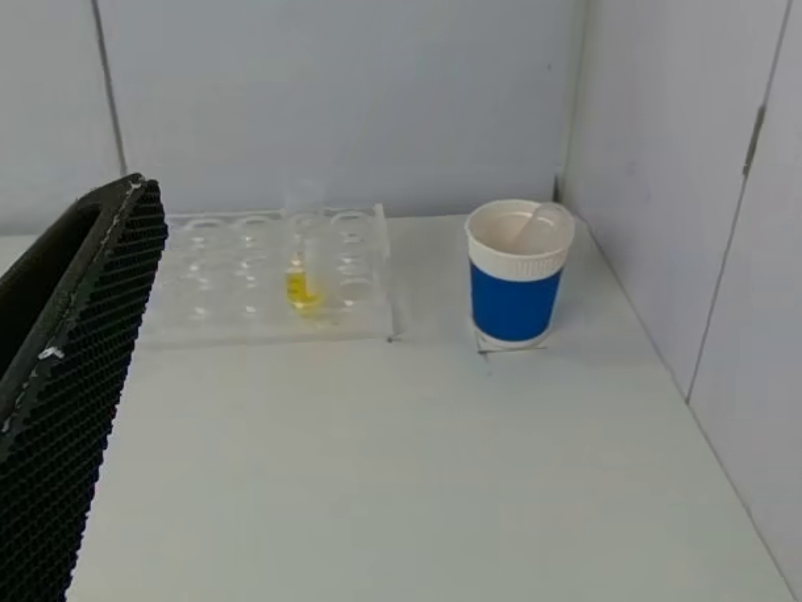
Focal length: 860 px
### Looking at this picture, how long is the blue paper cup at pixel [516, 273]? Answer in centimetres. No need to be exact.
11 cm.

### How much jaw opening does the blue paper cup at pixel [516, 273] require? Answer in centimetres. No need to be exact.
6 cm.

